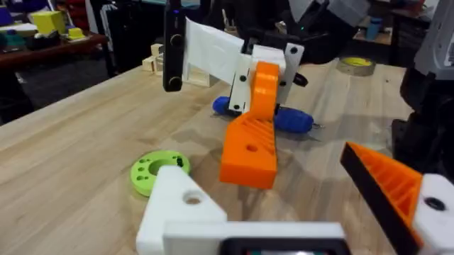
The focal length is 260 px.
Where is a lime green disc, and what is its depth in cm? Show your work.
Pixel: (158, 159)
Edge pixels: (133, 183), (182, 155)
Apparent span = sqrt((182 - 133)^2 + (183 - 155)^2) = 56 px
Real span ≈ 8.6 cm
Distance = focal length * real span / apparent span = 260 * 8.6 / 56 = 39.9 cm
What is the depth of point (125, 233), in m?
0.319
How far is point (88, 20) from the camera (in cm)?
371.8
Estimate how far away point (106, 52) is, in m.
2.654
